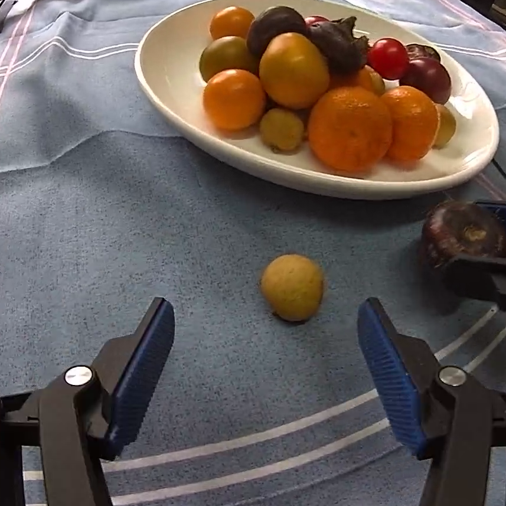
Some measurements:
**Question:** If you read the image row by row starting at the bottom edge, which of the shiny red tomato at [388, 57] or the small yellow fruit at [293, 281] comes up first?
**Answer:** The small yellow fruit.

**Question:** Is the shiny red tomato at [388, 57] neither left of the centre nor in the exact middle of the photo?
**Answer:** Yes.

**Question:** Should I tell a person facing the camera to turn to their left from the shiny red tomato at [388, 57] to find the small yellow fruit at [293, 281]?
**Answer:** No.

